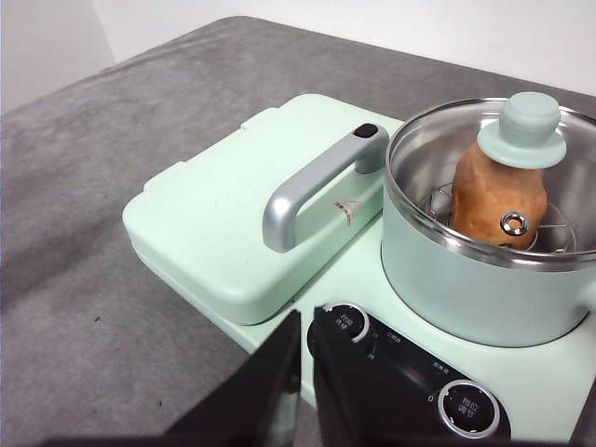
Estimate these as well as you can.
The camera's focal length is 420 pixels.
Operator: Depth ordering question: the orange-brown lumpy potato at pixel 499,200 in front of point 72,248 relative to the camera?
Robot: yes
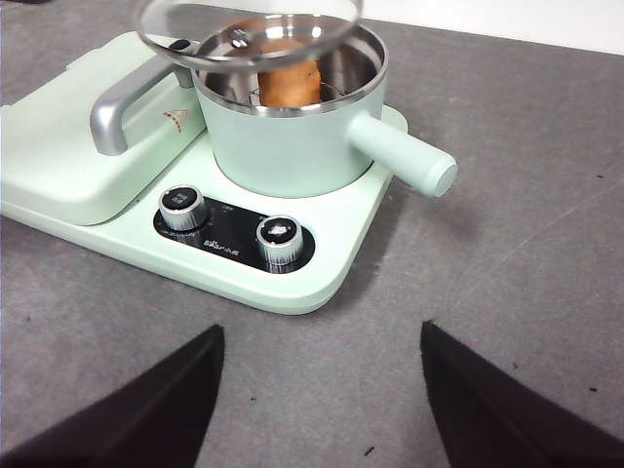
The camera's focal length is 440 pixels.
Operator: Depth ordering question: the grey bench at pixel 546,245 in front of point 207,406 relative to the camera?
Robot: no
